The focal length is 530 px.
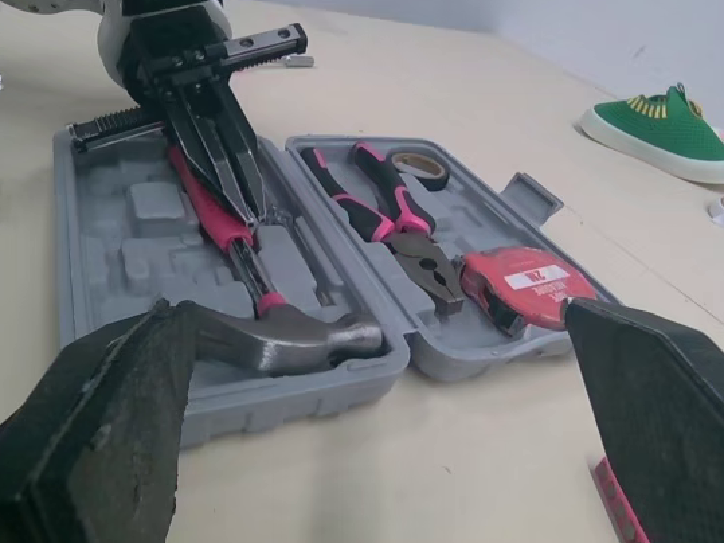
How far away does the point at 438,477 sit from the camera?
18.9cm

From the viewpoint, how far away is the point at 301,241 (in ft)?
0.838

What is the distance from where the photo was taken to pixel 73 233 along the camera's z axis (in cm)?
20.8

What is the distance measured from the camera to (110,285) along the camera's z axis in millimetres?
202

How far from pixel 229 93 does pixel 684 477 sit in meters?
0.246

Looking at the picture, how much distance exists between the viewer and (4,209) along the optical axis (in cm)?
24.1

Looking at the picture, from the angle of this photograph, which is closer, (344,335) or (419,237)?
(344,335)

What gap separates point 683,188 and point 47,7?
0.576m

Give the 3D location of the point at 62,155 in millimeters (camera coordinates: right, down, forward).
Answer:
(-146, -57, 250)

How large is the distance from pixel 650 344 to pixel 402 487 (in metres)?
0.128

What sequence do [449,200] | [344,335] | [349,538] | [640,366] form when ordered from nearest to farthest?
[640,366] < [349,538] < [344,335] < [449,200]

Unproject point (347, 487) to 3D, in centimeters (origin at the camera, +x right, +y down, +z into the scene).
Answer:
(-0.5, 7.2, 17.7)

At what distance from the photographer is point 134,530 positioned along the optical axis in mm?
66

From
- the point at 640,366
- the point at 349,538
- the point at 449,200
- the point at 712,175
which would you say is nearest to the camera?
the point at 640,366

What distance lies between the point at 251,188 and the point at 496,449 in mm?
156

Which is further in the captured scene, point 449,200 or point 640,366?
point 449,200

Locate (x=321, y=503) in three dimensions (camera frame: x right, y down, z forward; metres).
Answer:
(-0.013, 0.075, 0.170)

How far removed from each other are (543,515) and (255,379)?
113 millimetres

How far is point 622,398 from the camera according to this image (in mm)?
82

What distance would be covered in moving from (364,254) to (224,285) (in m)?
0.069

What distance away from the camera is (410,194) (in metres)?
0.315

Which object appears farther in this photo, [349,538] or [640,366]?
[349,538]

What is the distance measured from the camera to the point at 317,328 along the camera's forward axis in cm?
20.1
